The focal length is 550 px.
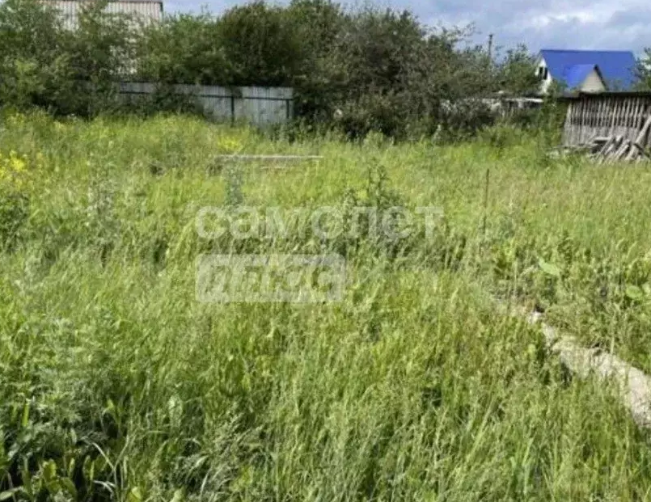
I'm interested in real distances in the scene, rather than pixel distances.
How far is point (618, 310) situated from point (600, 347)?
0.22 meters

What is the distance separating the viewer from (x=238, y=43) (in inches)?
509

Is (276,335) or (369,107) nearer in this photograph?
(276,335)

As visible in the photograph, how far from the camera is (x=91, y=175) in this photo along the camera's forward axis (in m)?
5.35

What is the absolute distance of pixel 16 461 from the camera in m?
1.70

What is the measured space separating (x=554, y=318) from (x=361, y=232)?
1489 millimetres

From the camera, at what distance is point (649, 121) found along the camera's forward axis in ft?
37.0

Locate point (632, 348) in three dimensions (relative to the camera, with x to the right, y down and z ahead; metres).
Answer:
(1.57, 0.50, 2.86)

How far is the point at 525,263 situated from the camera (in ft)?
12.1

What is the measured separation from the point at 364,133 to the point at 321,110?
1252 millimetres

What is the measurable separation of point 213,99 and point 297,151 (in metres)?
5.06

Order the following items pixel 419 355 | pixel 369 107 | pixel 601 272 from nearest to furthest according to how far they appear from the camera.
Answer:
pixel 419 355 → pixel 601 272 → pixel 369 107

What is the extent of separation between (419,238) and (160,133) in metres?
6.40

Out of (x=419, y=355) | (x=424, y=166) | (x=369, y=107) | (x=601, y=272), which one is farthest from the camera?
(x=369, y=107)

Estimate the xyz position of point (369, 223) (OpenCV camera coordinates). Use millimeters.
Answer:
(331, -205, 4124)

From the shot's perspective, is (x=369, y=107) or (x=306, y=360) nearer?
(x=306, y=360)

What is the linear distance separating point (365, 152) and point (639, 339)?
5.87 meters

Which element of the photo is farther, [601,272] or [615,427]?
[601,272]

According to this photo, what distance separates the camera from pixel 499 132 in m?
12.6

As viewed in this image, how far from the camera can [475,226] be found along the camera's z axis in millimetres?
4390

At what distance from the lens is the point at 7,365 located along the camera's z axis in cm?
187

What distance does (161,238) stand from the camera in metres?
3.87

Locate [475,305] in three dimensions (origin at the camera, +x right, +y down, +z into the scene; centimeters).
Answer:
(79, 29, 295)
